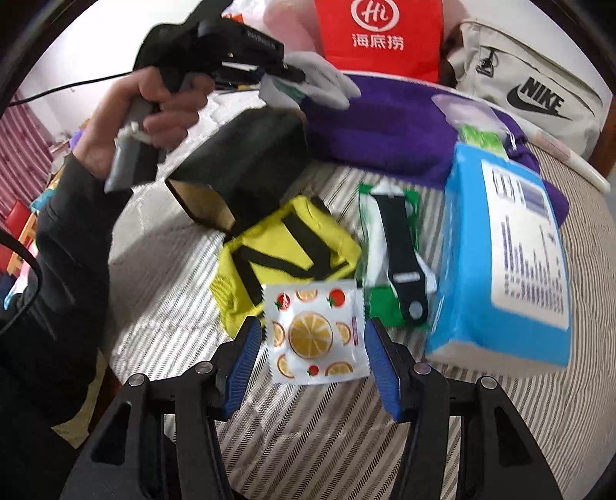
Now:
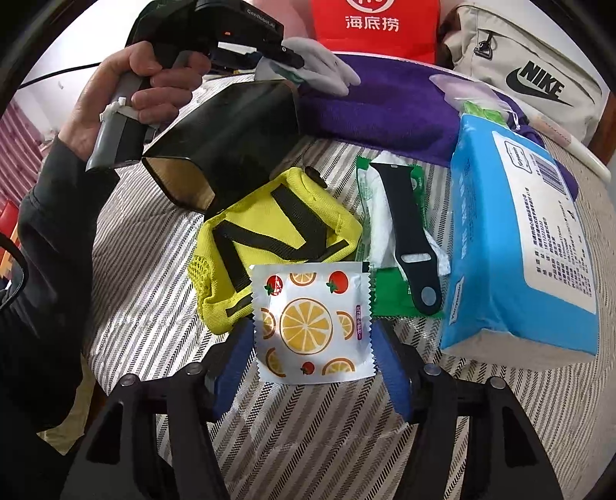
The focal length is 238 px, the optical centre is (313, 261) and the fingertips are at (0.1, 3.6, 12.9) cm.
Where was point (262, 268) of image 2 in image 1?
[272, 287]
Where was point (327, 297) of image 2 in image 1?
[328, 311]
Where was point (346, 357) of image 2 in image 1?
[345, 361]
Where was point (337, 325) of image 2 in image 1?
[336, 334]
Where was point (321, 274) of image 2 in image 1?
[322, 292]
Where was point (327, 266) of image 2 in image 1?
[328, 285]
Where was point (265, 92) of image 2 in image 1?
[275, 123]
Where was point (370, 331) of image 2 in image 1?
[364, 339]
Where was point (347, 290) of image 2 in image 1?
[345, 305]
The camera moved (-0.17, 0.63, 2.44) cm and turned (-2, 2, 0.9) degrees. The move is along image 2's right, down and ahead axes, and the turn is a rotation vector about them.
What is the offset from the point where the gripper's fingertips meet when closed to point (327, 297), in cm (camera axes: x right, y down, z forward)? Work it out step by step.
In image 1: (328, 311)
Lens distortion: small
Without the rotation = (328, 311) rotated by (2, -2, -0.9) degrees = (320, 302)
Shift in x = 320 - 327 = -7 px, too small to triangulate
Depth by eye ≈ 11.1 cm
Right of the camera = (x - centre x) * depth / focal length = (327 - 313) * 11.1 / 238 = 0.7 cm
Down from the camera = (y - centre y) * depth / focal length = (297 - 261) * 11.1 / 238 = 1.7 cm
From the fingertips = (right, down, depth) - fingertips = (0.7, 1.7, 11.1) - (0.1, 3.6, 12.9) = (0.6, -1.9, -1.8) cm
Between the fingers? no
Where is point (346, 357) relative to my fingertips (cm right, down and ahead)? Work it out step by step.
In image 1: (345, 361)
Lens distortion: too large to triangulate
Depth by eye ≈ 11.1 cm
Right of the camera ≈ 1.7 cm
Down from the camera ≈ 4.8 cm
From the fingertips = (right, down, depth) - fingertips = (1.7, 4.8, 11.1) - (0.1, 3.6, 12.9) = (1.6, 1.2, -1.8) cm
Between the fingers? yes
